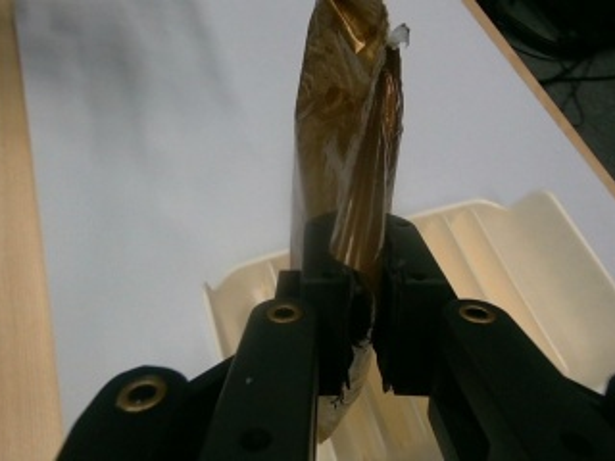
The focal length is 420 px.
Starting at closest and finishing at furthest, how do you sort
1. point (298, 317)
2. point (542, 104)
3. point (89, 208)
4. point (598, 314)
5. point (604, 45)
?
point (298, 317) → point (598, 314) → point (89, 208) → point (542, 104) → point (604, 45)

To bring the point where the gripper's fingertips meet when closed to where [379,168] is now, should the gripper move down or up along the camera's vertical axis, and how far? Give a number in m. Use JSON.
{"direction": "up", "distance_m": 0.021}

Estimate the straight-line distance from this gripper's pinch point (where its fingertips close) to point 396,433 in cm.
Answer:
16.5

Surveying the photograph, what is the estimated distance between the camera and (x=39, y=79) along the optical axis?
1.268 ft

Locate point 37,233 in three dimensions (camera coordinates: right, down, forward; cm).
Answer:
(-21.1, 0.2, 32.8)

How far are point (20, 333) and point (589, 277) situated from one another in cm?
38.2

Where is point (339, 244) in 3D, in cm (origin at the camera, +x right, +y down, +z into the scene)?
(0.7, 0.3, 8.5)

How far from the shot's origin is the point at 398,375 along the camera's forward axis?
8.2 centimetres

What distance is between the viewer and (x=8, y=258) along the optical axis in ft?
1.042

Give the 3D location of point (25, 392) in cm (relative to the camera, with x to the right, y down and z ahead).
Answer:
(-18.5, 10.7, 27.5)

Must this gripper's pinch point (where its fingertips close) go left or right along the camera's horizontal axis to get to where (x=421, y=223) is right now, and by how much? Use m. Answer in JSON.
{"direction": "right", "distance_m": 0.073}

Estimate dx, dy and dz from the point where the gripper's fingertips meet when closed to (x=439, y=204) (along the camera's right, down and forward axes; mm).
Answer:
(107, -32, 259)

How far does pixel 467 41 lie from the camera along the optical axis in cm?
48.0

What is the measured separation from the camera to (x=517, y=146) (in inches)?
16.29

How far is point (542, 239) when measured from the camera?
28.4 centimetres

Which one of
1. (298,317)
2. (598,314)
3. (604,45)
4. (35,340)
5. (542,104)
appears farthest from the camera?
(604,45)

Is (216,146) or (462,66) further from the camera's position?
(462,66)

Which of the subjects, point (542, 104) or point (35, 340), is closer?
point (35, 340)

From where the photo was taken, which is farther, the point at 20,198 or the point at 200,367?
the point at 20,198

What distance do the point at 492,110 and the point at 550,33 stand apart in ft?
4.321

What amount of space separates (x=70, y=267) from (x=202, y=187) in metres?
0.117

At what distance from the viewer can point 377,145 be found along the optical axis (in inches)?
3.16

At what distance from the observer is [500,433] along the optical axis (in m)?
0.052

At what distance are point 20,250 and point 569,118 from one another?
60.46 inches

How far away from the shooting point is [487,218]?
0.318m

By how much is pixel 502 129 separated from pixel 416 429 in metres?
0.318

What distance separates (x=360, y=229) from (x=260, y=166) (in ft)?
0.974
